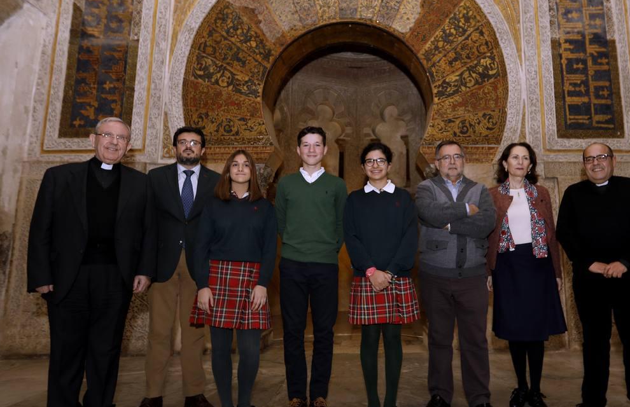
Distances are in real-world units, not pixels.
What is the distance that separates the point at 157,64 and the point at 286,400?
3792mm

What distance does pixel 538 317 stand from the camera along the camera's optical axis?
2814 millimetres

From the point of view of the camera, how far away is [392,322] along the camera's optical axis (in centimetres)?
269

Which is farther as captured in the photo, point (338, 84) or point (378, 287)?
point (338, 84)

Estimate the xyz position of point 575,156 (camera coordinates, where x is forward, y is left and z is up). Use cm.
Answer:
(484, -275, 49)

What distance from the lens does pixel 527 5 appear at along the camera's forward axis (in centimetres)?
516

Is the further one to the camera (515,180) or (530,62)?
(530,62)

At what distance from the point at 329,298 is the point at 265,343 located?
8.52 feet

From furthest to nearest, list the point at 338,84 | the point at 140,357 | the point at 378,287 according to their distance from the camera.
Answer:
the point at 338,84 → the point at 140,357 → the point at 378,287

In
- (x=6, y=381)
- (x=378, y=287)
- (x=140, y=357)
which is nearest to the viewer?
(x=378, y=287)

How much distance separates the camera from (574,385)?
3412 mm

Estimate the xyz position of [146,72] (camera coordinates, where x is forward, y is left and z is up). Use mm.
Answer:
(5194, 1808, 1423)

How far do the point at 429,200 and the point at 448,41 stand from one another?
117 inches

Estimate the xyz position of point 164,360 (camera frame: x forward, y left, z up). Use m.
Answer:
(3.08, 0.94, -0.98)

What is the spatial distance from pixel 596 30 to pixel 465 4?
58.2 inches

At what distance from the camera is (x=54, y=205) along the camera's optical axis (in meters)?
2.57

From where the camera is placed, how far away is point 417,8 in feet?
17.2

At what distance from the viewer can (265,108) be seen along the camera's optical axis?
17.6 ft

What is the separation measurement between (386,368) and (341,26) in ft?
13.0

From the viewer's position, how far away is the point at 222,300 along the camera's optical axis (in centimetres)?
271

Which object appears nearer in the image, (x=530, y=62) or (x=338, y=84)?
(x=530, y=62)

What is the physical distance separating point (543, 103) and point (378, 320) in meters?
3.55

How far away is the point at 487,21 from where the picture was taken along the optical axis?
16.9 ft
